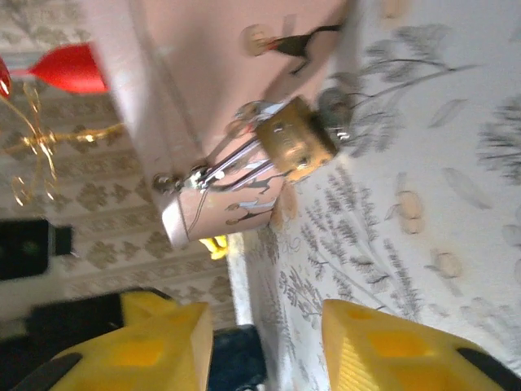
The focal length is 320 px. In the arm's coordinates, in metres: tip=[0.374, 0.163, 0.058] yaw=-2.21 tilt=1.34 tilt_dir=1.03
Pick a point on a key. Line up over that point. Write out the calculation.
Key: at (326, 106)
Going straight down, the gripper lands at: (410, 284)
Gap right in the image ~ -0.069 m
Gap up in the image ~ 0.039 m
Image right, in the arm's axes = (cos(yaw), sin(yaw)) = (cos(-2.21), sin(-2.21)) = (-0.597, -0.803)
Image up, in the arm's axes = (-sin(yaw), cos(yaw)) = (0.803, -0.597)
Move = gap right * image right + gap up * image up = -0.069 * (-0.597, -0.803) + 0.039 * (0.803, -0.597) = (0.073, 0.032) m
New position = tip + move = (0.374, 0.163) + (0.073, 0.032) = (0.447, 0.195) m
Length of the move = sqrt(0.073**2 + 0.032**2) = 0.080 m
Already lined up (within 0.02 m)? 0.080 >= 0.02, so no
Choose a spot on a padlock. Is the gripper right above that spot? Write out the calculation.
Padlock: at (295, 140)
Going straight down, the gripper lands at: (410, 284)
Gap right in the image ~ -0.058 m
Gap up in the image ~ 0.031 m
Image right, in the arm's axes = (cos(yaw), sin(yaw)) = (cos(-2.21), sin(-2.21)) = (-0.597, -0.803)
Image up, in the arm's axes = (-sin(yaw), cos(yaw)) = (0.803, -0.597)
Move = gap right * image right + gap up * image up = -0.058 * (-0.597, -0.803) + 0.031 * (0.803, -0.597) = (0.060, 0.028) m
New position = tip + move = (0.374, 0.163) + (0.060, 0.028) = (0.434, 0.191) m
Length of the move = sqrt(0.060**2 + 0.028**2) = 0.066 m
Lined up (within 0.02 m)? 0.066 >= 0.02, so no
